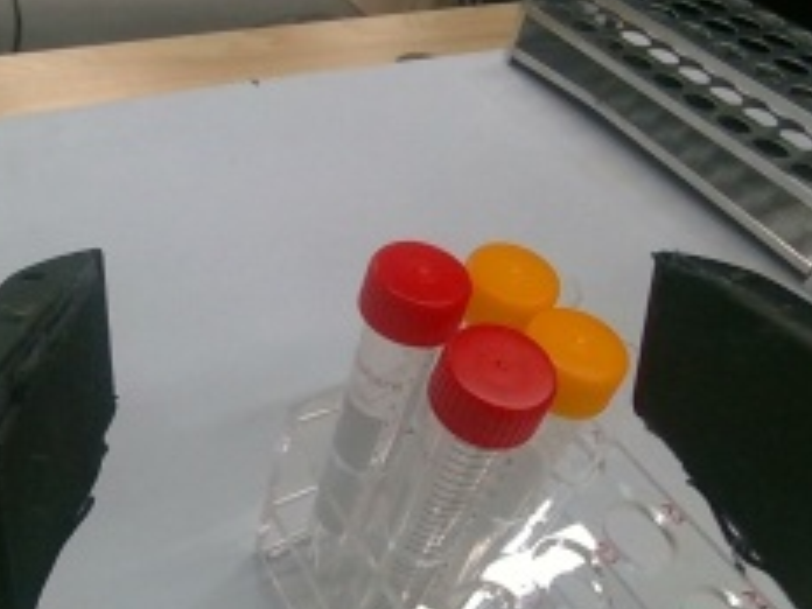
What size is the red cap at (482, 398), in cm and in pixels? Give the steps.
Actual size ≈ 2.2 cm
Endpoints: (458, 436), (524, 337)
Apparent size = sqrt((524 - 458)^2 + (436 - 337)^2) = 119 px
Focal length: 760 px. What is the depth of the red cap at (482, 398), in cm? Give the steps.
Depth = focal length * actual size / apparent size = 760 * 2.2 / 119 = 14.1 cm
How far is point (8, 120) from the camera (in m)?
0.386
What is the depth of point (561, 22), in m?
0.469
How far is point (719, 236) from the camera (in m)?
0.401
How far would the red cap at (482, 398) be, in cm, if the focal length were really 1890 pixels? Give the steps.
Depth = focal length * actual size / apparent size = 1890 * 2.2 / 119 = 34.9 cm
